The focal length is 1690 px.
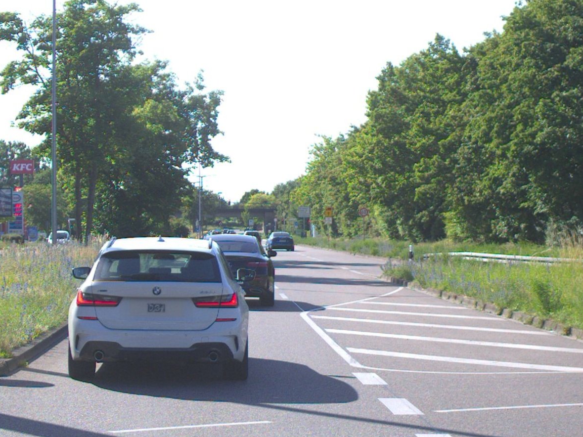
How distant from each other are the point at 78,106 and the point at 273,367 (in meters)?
45.7

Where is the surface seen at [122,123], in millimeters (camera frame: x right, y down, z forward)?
(-6115, -3406, 61294)

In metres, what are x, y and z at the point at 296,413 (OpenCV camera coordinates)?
(0.04, 1.62, 14.12)

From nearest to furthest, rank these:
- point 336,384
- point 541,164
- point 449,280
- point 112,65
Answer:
point 336,384 < point 449,280 < point 112,65 < point 541,164

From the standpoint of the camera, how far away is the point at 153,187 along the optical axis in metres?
74.9

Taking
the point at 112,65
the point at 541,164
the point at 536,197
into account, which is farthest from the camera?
the point at 536,197

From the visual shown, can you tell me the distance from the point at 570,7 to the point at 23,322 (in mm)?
55250

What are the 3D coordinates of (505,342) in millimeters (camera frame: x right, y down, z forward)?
(2942, 1699, 23399)

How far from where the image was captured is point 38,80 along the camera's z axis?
210ft

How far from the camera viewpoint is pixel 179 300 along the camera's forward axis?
52.0ft

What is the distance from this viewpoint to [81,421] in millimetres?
13357

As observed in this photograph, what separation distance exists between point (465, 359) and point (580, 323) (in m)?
6.21

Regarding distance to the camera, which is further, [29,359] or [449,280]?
[449,280]

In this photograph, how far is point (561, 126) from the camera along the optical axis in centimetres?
6847

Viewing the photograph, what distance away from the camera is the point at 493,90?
75540mm

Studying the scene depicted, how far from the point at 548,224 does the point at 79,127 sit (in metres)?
25.1

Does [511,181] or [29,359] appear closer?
[29,359]

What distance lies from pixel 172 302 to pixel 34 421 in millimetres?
2667

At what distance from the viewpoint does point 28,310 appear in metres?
22.9

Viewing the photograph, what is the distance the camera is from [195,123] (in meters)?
78.2

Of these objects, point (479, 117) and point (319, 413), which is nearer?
point (319, 413)

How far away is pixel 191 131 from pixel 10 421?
6617 cm

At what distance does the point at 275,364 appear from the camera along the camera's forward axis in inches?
765
